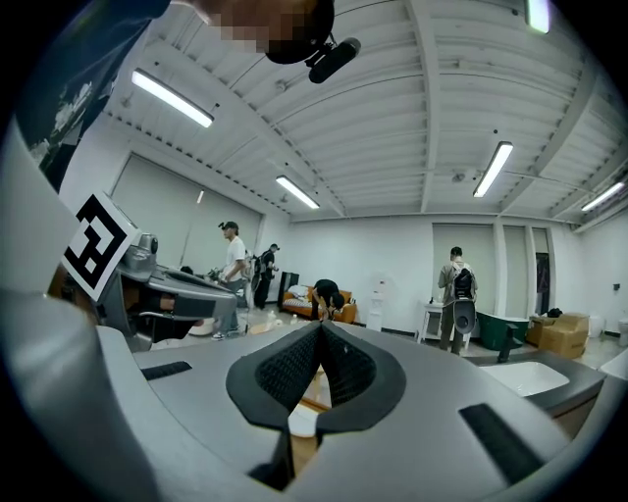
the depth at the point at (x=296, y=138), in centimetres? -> 173.9 centimetres or so.
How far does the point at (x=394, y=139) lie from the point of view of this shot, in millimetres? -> The camera is 1496 millimetres from the point at (x=394, y=139).
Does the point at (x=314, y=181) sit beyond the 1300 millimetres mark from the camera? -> Yes.
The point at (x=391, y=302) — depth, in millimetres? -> Looks like 2885 millimetres.
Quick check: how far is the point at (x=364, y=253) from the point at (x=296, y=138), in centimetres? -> Estimated: 268.8 centimetres.
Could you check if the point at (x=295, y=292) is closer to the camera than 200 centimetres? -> No.
